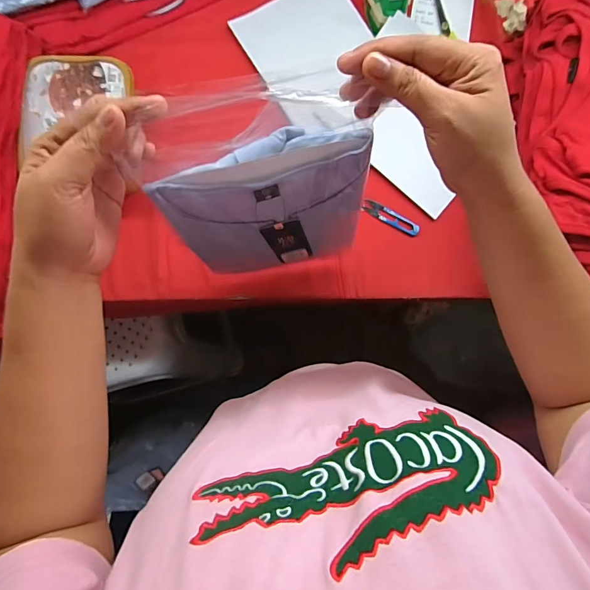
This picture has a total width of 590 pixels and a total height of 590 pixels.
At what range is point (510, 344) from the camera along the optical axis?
367 millimetres

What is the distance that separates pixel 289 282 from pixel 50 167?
42.3cm

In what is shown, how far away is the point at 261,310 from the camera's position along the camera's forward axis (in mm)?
1437

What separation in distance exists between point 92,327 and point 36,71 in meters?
0.512

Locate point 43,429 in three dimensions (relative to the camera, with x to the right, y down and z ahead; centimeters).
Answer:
(-18.8, 10.1, 30.9)

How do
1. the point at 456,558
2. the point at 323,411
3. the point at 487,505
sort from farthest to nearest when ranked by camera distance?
the point at 323,411 → the point at 487,505 → the point at 456,558

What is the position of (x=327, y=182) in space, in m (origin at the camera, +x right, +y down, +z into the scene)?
(0.034, -0.113, 0.405)

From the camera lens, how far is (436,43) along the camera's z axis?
25.1cm

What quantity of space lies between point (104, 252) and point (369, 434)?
9.92 inches

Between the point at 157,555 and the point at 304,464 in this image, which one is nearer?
the point at 157,555

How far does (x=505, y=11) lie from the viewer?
0.638 meters

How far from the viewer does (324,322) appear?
1513mm

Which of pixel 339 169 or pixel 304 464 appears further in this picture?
pixel 339 169

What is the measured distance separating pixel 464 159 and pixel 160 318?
734mm

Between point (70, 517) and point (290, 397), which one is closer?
point (70, 517)

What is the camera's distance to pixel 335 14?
0.689 meters

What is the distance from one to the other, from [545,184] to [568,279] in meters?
0.297

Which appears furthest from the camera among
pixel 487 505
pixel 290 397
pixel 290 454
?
pixel 290 397

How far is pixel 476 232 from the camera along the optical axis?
329 mm

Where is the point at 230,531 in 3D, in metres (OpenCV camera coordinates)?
(-0.039, 0.144, 0.241)

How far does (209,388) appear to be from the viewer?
139.2cm

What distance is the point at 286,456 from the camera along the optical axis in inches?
11.63

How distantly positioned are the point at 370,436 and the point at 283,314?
1.188m
